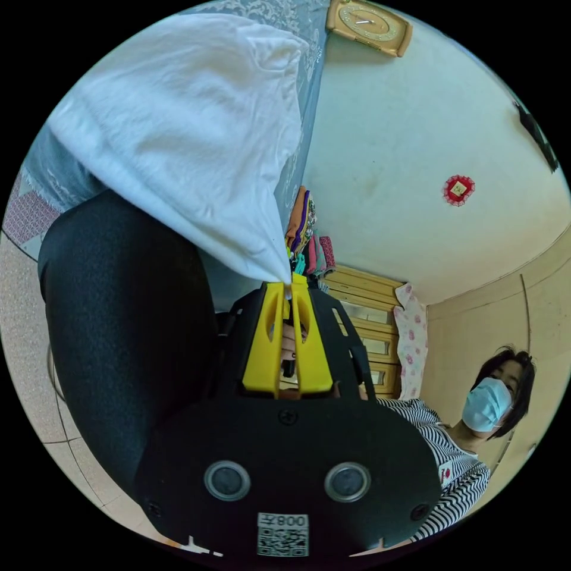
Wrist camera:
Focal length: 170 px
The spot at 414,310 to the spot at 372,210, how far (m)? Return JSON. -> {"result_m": 1.702}
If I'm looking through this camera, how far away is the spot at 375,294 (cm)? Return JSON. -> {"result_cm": 211.7}
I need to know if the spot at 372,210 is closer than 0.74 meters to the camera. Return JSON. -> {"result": false}
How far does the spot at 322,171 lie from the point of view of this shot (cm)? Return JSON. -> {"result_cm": 106.1}
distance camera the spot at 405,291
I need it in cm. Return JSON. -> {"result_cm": 212.7}
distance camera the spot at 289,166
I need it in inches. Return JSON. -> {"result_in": 20.5}
